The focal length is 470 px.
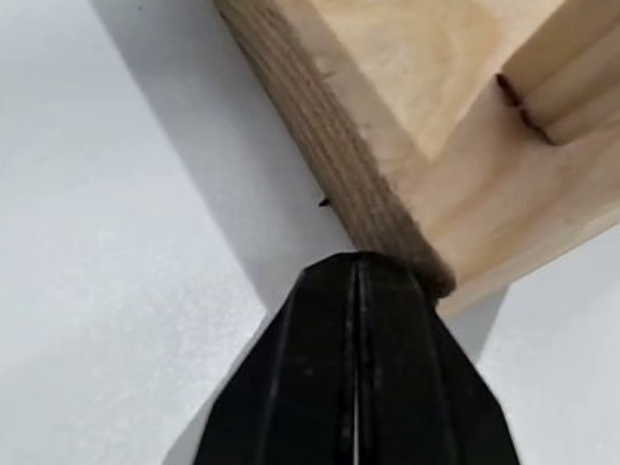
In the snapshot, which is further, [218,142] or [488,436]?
[218,142]

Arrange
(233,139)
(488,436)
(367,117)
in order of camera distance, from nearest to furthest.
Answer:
1. (488,436)
2. (367,117)
3. (233,139)

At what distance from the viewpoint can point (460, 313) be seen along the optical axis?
97 mm

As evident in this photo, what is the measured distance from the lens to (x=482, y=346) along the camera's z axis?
0.10 meters

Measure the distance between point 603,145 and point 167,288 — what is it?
0.295ft

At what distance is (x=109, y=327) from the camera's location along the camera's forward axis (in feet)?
0.28

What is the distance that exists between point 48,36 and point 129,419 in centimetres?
8.6

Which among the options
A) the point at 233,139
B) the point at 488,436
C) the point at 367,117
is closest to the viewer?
the point at 488,436

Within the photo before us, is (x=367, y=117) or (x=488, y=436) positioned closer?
(x=488, y=436)

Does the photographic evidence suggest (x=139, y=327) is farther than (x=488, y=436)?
Yes

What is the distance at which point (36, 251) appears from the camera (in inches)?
3.61

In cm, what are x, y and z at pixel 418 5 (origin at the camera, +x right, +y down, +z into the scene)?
(2.2, -4.6, 9.7)

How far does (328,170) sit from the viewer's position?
10.1 cm

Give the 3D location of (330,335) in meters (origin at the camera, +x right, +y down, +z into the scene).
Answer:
(0.003, 0.015, 0.069)

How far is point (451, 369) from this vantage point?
0.06m

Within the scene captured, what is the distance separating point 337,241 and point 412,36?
4.5 centimetres

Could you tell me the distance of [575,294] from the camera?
4.20 inches

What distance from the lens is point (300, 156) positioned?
4.51 inches

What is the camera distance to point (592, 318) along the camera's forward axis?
0.10 meters

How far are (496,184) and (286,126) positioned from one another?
0.179ft

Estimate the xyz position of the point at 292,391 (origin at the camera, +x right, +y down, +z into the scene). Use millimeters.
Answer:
(-2, 21, 60)

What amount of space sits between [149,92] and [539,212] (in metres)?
0.09

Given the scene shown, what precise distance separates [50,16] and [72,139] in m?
0.03
